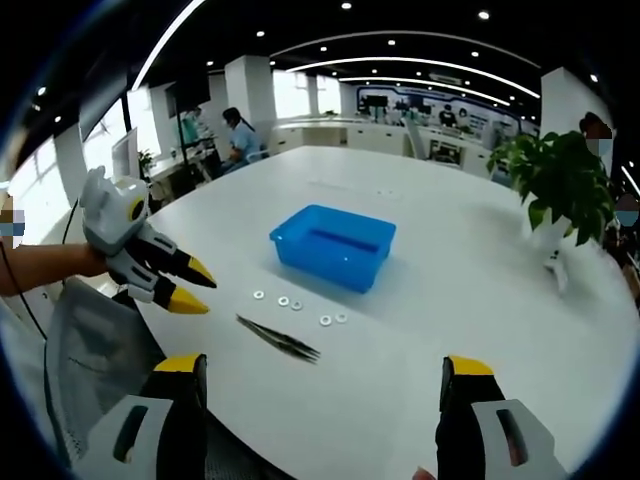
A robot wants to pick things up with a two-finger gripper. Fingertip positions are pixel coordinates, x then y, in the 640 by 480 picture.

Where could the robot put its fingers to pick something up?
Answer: [[369, 260], [394, 266]]

